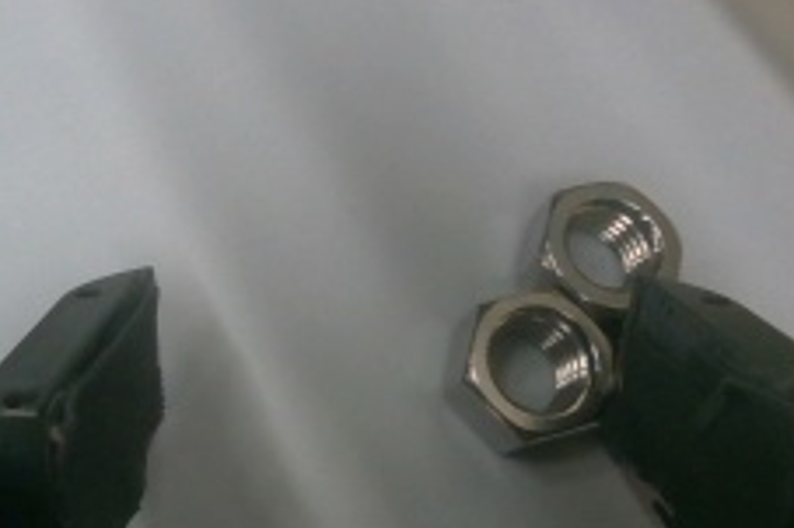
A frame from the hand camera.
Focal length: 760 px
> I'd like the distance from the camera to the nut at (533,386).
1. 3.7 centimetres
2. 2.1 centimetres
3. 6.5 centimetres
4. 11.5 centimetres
4
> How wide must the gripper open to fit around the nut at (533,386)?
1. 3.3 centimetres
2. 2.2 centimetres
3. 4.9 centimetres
2
